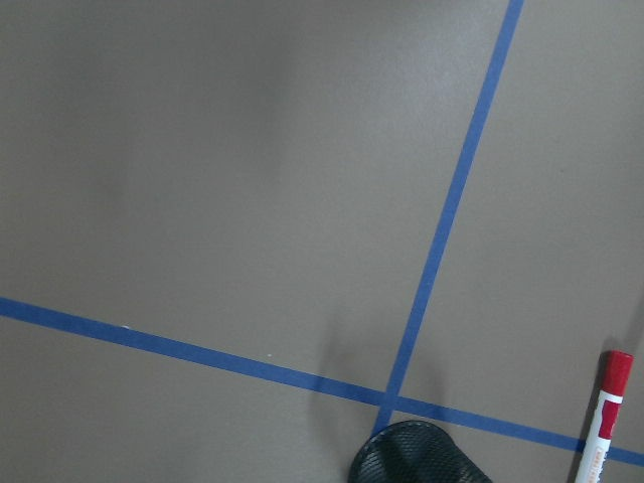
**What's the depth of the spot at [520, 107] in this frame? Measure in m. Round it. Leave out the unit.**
0.30

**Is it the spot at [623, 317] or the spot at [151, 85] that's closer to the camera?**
spot at [151, 85]

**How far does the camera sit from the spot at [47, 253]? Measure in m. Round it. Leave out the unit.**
0.24

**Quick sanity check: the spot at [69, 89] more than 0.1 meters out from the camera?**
yes

